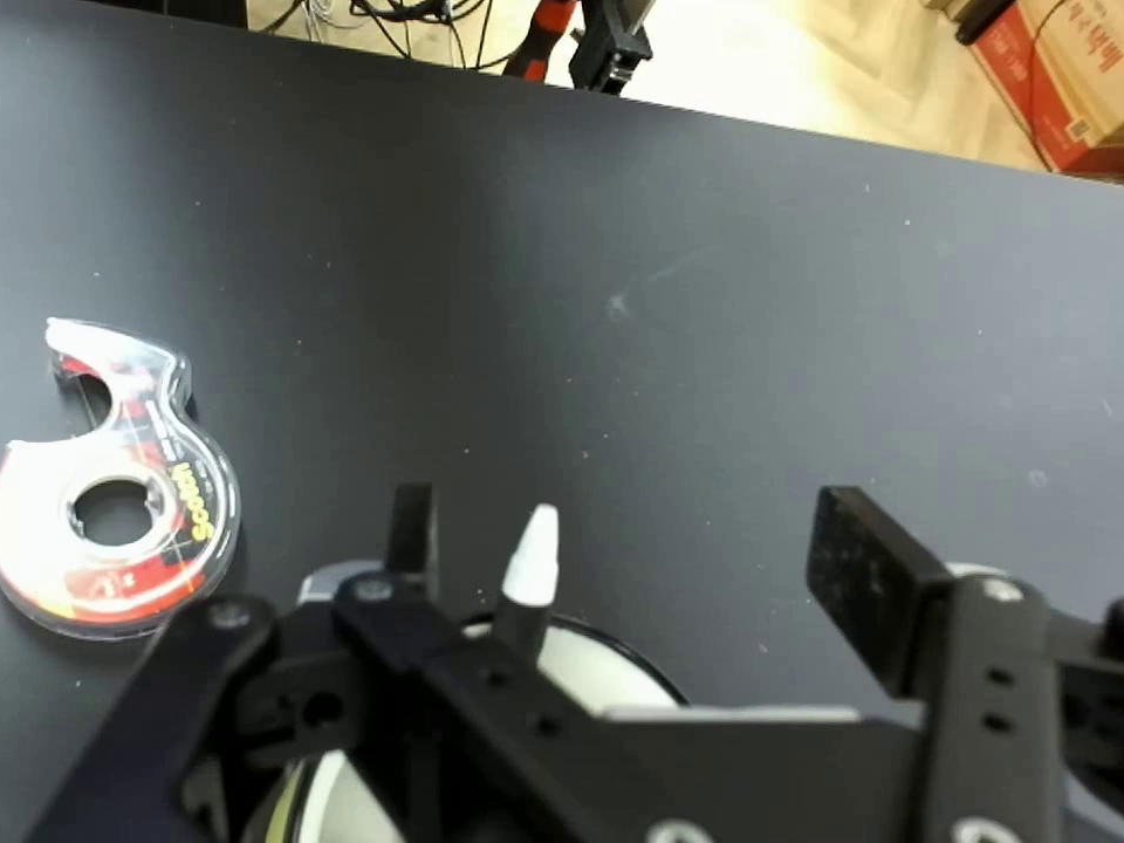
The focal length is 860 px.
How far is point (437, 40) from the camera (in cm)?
149.9
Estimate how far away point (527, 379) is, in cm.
31.8
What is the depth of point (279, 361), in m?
0.289
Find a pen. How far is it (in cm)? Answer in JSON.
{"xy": [534, 566], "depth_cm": 16.7}
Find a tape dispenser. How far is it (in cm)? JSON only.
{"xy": [34, 521], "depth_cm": 22.6}
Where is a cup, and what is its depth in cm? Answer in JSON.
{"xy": [598, 672], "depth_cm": 18.2}
